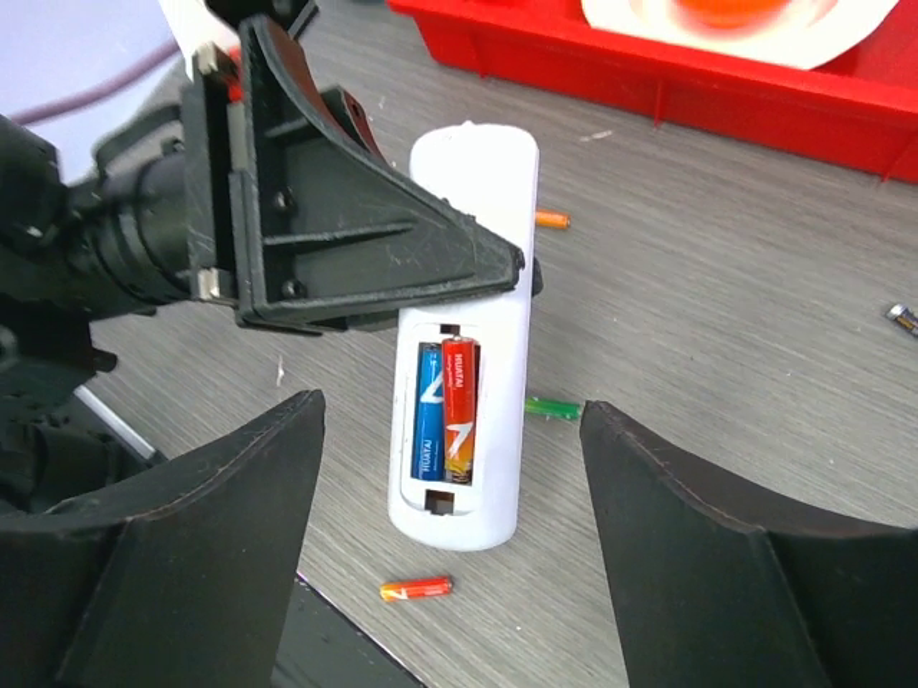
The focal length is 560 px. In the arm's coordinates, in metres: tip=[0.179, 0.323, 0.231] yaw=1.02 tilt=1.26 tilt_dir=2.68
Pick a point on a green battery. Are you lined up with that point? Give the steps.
Green battery: at (540, 407)
Spot straight below the gripper: (479, 435)
Offset right in the picture: about -0.003 m
Offset up in the picture: about 0.053 m
Picture right, in the arm's axes = (cos(yaw), sin(yaw)) = (cos(1.02), sin(1.02)) = (0.523, 0.852)
Picture up, in the arm's axes = (-sin(yaw), cos(yaw)) = (-0.852, 0.523)
Move = offset right * picture right + offset up * picture up = -0.003 * (0.523, 0.852) + 0.053 * (-0.852, 0.523) = (-0.047, 0.025) m
Goal = tip + move = (0.179, 0.323) + (-0.047, 0.025) = (0.132, 0.348) m
Length of the move = sqrt((-0.047)^2 + 0.025^2) = 0.053 m
Lined up (within 0.02 m)? 0.053 >= 0.02, so no
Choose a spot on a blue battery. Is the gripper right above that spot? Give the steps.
Blue battery: at (428, 457)
Spot straight below the gripper: (479, 435)
Offset right in the picture: about -0.016 m
Offset up in the picture: about -0.006 m
Picture right, in the arm's axes = (cos(yaw), sin(yaw)) = (cos(1.02), sin(1.02)) = (0.523, 0.852)
Picture up, in the arm's axes = (-sin(yaw), cos(yaw)) = (-0.852, 0.523)
Move = offset right * picture right + offset up * picture up = -0.016 * (0.523, 0.852) + (-0.006) * (-0.852, 0.523) = (-0.003, -0.017) m
Goal = tip + move = (0.179, 0.323) + (-0.003, -0.017) = (0.176, 0.306) m
Length of the move = sqrt((-0.003)^2 + (-0.017)^2) = 0.017 m
Lined up (within 0.02 m)? 0.017 < 0.02, so yes
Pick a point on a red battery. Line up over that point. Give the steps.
Red battery: at (461, 376)
Spot straight below the gripper: (479, 435)
Offset right in the picture: about -0.003 m
Offset up in the picture: about 0.017 m
Picture right, in the arm's axes = (cos(yaw), sin(yaw)) = (cos(1.02), sin(1.02)) = (0.523, 0.852)
Picture up, in the arm's axes = (-sin(yaw), cos(yaw)) = (-0.852, 0.523)
Move = offset right * picture right + offset up * picture up = -0.003 * (0.523, 0.852) + 0.017 * (-0.852, 0.523) = (-0.016, 0.006) m
Goal = tip + move = (0.179, 0.323) + (-0.016, 0.006) = (0.163, 0.329) m
Length of the move = sqrt((-0.016)^2 + 0.006^2) = 0.017 m
Already lined up (within 0.02 m)? 0.017 < 0.02, so yes
